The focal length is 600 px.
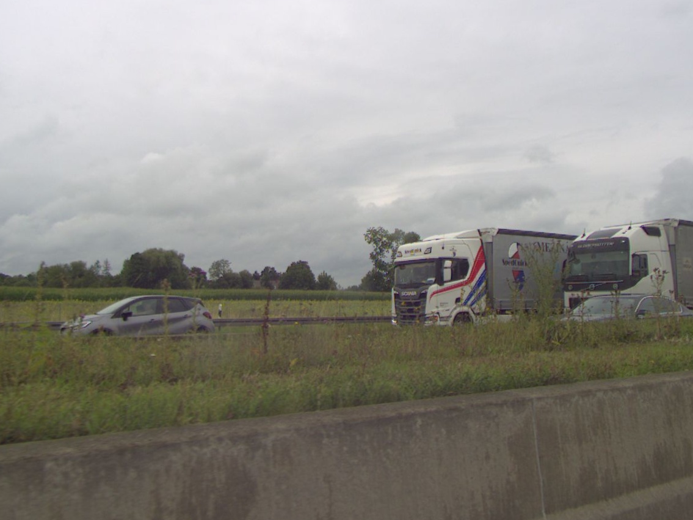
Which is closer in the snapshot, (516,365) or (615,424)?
(615,424)

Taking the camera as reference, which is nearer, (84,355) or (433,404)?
(433,404)

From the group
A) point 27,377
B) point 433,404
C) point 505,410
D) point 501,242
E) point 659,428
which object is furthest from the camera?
point 501,242

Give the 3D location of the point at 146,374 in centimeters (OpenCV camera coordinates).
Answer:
(-131, 72, 380)

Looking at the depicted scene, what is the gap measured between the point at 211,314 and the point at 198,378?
12.7m

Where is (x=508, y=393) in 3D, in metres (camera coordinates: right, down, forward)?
(0.82, 0.66, 3.15)

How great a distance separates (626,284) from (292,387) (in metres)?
20.1

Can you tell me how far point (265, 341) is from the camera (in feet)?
17.4

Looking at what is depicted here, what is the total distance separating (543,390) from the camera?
3425 mm

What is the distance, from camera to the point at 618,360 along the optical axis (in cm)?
460

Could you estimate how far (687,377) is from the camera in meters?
4.28

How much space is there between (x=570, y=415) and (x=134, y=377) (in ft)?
8.66

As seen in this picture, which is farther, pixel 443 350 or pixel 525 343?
pixel 525 343

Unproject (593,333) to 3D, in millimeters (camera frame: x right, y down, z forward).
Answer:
(2689, 779, 6879)

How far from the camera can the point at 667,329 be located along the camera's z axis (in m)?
7.53

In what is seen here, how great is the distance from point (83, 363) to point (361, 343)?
7.85 ft

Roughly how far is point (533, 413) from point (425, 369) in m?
0.73

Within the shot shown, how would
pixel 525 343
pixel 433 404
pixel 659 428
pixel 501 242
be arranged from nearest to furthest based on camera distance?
pixel 433 404 → pixel 659 428 → pixel 525 343 → pixel 501 242

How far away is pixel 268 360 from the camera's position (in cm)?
429

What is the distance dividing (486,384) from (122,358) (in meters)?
2.53

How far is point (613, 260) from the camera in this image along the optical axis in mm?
23459

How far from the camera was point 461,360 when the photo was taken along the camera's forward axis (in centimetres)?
488

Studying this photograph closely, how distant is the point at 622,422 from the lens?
378cm
